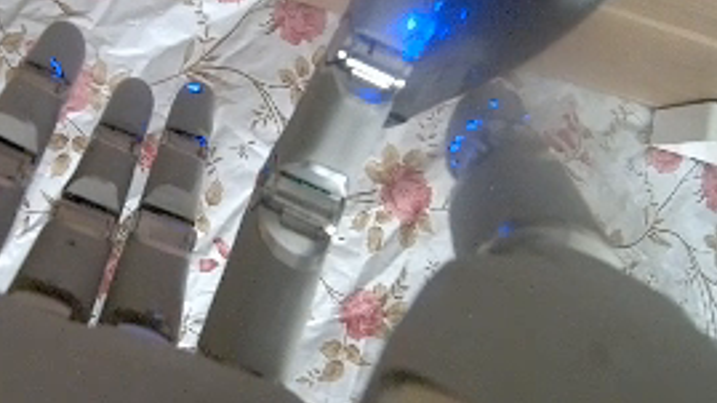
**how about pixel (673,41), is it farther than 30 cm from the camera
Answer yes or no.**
Yes.

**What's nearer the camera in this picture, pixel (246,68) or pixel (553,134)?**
Pixel (246,68).

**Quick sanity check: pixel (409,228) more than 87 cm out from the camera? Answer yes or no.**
No.

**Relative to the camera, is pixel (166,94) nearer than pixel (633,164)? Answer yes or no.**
Yes.

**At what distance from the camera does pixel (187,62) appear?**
Around 58.3 cm.

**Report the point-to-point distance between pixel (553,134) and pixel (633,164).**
Around 10.7 cm.

